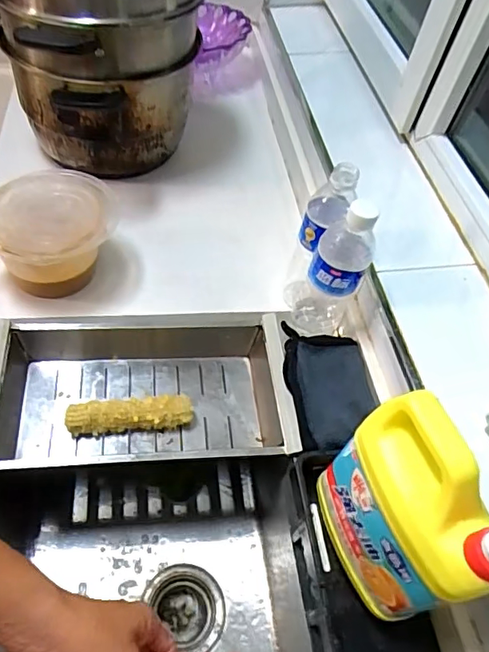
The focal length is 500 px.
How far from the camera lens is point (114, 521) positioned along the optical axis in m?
0.74

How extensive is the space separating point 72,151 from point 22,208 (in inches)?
7.68

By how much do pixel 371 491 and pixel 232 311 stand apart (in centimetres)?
35.6

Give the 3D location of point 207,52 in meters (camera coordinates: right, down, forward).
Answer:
(-0.077, -0.563, 1.014)

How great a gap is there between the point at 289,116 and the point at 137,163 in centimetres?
43.3

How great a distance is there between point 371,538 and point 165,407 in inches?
11.81

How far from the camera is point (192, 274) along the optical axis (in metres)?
0.79

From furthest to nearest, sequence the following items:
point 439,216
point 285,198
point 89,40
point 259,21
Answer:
point 259,21
point 285,198
point 439,216
point 89,40

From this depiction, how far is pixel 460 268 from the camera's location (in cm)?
68.7

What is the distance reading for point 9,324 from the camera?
0.65m

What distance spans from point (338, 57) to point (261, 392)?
741 mm

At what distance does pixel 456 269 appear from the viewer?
2.255 feet

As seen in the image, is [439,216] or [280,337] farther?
[439,216]

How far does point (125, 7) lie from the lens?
0.61 meters

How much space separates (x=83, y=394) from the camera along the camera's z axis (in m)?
0.69

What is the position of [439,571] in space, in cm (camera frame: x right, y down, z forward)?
(14.1, 17.7, 37.7)

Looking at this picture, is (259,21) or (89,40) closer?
(89,40)

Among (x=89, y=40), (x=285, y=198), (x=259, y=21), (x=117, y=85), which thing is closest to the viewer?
(x=89, y=40)

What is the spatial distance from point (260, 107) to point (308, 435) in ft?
2.63

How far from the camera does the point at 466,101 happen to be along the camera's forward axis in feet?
2.55

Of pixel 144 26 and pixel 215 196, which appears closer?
pixel 144 26

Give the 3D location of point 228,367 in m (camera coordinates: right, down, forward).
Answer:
(-0.024, 0.060, 0.745)

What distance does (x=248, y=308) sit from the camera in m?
0.75
